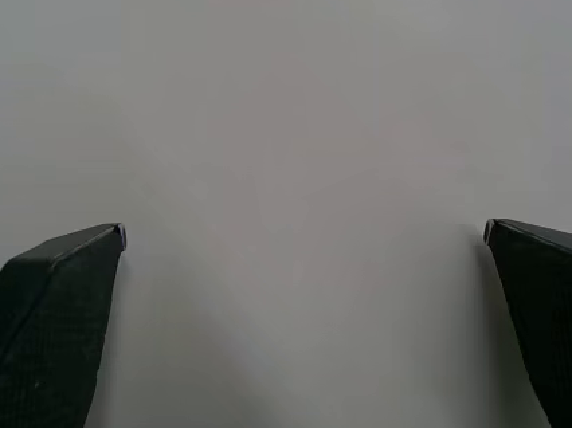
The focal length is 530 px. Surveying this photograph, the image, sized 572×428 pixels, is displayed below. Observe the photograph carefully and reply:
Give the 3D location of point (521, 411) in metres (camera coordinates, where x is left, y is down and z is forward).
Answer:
(-0.040, 0.033, 0.090)

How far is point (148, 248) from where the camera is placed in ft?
0.353

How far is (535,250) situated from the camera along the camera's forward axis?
0.269 ft

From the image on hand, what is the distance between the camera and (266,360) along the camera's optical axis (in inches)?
3.75

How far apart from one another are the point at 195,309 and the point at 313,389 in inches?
1.04

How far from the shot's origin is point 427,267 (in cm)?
10.4

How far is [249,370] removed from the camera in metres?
0.095

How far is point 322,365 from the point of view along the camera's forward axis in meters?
0.094

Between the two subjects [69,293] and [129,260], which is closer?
[69,293]

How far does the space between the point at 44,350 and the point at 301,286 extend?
48mm

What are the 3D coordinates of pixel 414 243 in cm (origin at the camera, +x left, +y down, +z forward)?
(-2.6, 0.6, 10.6)

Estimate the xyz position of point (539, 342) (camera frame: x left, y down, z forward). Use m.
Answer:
(-0.038, 0.020, 0.080)

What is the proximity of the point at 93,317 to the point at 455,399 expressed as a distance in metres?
0.062

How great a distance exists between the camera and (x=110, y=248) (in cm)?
9.0

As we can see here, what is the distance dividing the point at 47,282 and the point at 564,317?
71mm

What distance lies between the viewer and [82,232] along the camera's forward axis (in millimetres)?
91

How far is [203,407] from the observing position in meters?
0.093

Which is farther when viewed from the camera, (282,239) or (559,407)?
(282,239)
